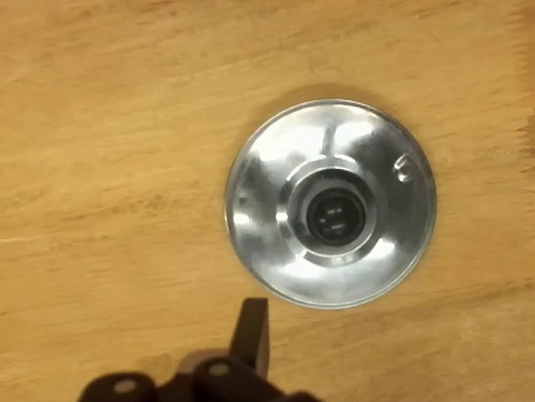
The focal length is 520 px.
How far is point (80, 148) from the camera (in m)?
0.229
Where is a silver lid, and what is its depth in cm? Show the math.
Position in the image: (330, 194)
Endpoints: (256, 277), (404, 129)
Size in pixels = sqrt((404 - 256)^2 + (277 - 129)^2) = 209 px
Real size: about 9.2 cm
Distance = focal length * real size / size in pixels = 520 * 9.2 / 209 = 22.9 cm
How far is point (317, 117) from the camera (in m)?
0.219
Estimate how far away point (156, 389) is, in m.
0.110
